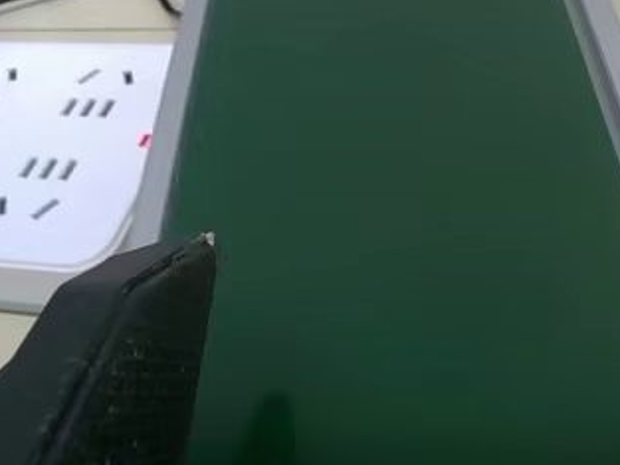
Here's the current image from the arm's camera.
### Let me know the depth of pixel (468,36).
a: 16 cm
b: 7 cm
a

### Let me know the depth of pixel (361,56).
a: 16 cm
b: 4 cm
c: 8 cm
a

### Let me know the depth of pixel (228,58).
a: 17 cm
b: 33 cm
a

